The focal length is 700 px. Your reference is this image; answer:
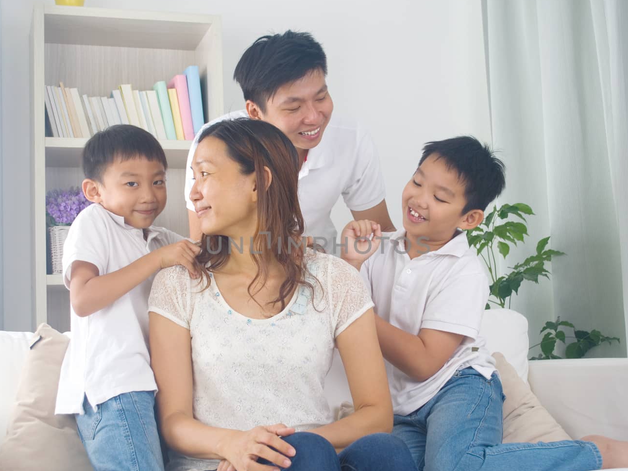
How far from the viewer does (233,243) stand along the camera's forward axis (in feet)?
4.69

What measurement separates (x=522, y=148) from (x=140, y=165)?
2.04m

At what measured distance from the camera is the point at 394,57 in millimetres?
3416

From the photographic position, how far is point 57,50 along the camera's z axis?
2.92 metres

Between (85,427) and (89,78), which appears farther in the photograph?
(89,78)

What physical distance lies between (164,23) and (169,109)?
33 cm

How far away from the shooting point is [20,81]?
2884 mm

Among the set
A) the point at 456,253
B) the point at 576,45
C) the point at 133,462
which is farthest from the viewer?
the point at 576,45

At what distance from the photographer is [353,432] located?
4.14ft

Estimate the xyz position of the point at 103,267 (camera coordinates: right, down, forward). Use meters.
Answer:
(-0.42, 0.06, 1.41)

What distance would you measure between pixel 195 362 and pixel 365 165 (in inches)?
36.2

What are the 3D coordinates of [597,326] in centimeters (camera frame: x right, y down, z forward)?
(107, 35, 266)

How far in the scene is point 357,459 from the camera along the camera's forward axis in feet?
3.68

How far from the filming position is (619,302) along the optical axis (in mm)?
2573

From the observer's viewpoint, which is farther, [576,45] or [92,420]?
[576,45]

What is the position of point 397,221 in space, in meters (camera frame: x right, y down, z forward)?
(0.40, -0.07, 3.42)

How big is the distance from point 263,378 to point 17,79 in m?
2.13

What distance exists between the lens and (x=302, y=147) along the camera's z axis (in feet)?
5.85

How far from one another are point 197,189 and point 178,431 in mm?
459

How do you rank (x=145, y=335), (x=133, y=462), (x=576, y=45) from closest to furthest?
(x=133, y=462), (x=145, y=335), (x=576, y=45)

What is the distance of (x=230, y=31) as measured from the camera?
10.4 ft

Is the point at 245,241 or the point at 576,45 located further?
the point at 576,45

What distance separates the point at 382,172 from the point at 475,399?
6.50ft
